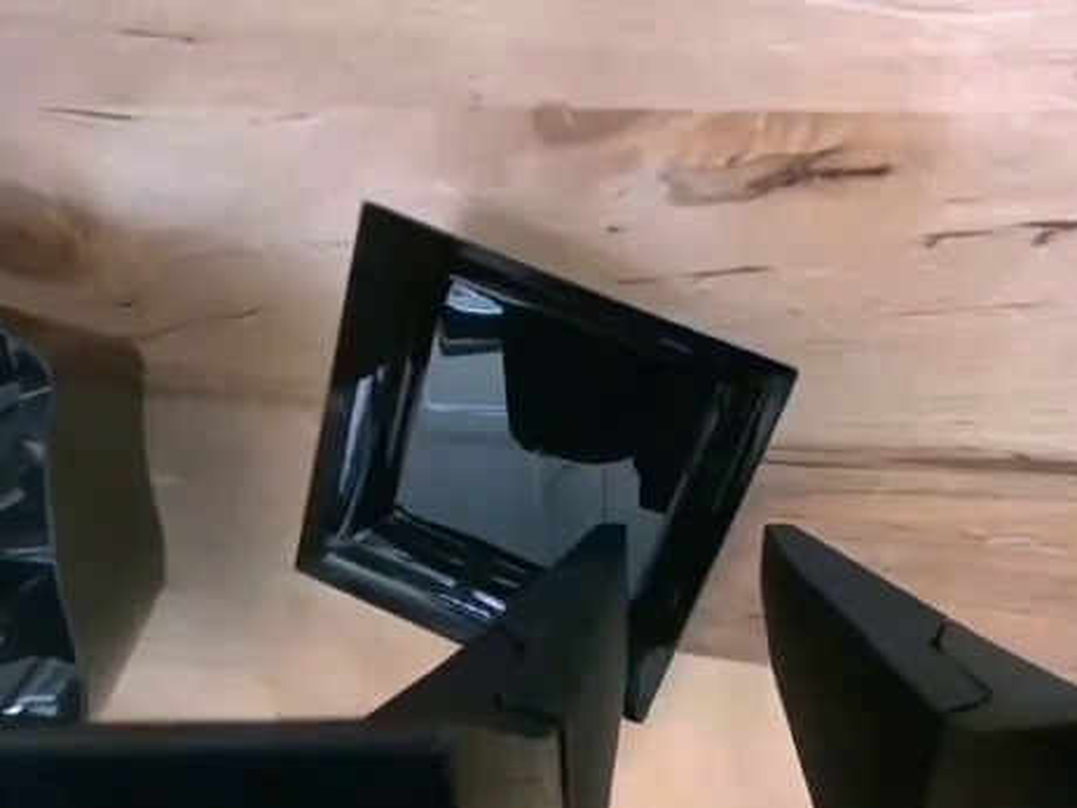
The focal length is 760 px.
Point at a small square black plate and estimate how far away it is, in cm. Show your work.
Pixel: (549, 425)
Endpoints: (329, 393), (719, 546)
Size in the image = sqrt((719 - 329)^2 + (546 - 393)^2) = 419 px
Physical size ≈ 6.0 cm
Distance from the camera = focal length * physical size / size in the image = 760 * 6.0 / 419 = 10.9 cm
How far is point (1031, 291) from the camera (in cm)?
9.8
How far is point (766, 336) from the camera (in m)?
0.108
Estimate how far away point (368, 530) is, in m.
0.120
